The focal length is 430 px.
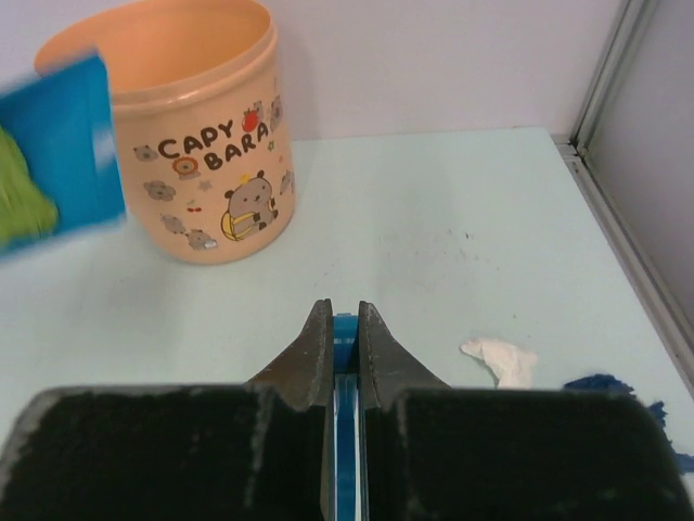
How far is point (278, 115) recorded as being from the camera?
0.46 metres

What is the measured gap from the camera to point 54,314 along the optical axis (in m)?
0.50

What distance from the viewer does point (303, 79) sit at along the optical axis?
0.62 m

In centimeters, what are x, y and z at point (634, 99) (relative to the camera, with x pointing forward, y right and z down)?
(57.2, 38.6, -22.4)

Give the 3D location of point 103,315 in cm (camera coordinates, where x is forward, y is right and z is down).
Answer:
(49.9, -29.5, 6.1)

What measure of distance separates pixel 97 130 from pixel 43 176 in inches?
1.54

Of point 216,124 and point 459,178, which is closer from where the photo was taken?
point 216,124

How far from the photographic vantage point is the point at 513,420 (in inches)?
1.31

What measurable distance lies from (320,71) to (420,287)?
1.151 feet

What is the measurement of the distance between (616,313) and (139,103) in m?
0.51

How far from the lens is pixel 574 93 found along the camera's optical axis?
25.37 inches

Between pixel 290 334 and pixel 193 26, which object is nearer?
pixel 290 334

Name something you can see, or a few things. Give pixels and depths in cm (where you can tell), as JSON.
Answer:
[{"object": "orange bucket", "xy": [207, 142], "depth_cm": 39.6}, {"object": "thin blue brush", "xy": [345, 435]}, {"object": "blue scrap", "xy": [607, 386]}, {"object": "white scrap", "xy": [499, 359], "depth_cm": 42.0}, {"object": "bench", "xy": [434, 217], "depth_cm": 56.8}]

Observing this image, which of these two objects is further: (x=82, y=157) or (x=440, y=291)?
(x=440, y=291)

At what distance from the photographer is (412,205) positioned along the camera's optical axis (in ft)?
1.92

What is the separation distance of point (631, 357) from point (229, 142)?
0.45m

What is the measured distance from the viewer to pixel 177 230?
473mm

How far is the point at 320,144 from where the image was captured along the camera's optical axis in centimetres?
69.0
